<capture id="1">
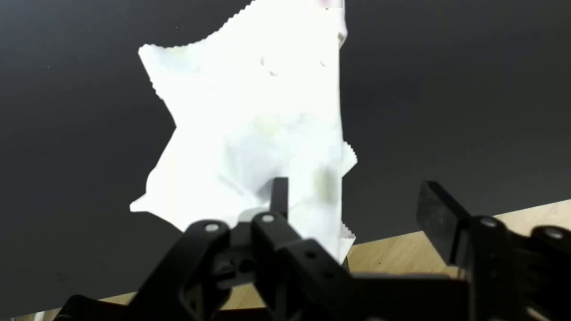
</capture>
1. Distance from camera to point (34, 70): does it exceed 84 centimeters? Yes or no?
no
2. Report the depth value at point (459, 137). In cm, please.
43.0 centimeters
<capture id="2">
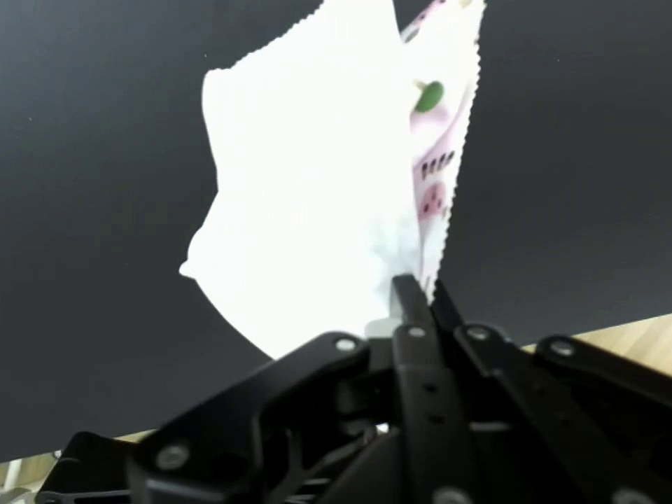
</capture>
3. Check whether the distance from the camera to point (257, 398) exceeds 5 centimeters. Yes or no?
yes
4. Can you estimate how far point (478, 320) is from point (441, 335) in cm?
37.7 centimeters
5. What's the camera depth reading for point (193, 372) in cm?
53.2 centimeters
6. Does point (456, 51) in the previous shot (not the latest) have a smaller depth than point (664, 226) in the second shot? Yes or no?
yes
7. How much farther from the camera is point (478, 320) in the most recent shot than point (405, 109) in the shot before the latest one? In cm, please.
7.8 centimeters
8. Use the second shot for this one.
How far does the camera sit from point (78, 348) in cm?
52.2 centimeters
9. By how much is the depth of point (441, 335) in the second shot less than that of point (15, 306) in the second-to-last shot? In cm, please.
43.1 centimeters
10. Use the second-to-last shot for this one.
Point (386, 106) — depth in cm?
41.6 centimeters
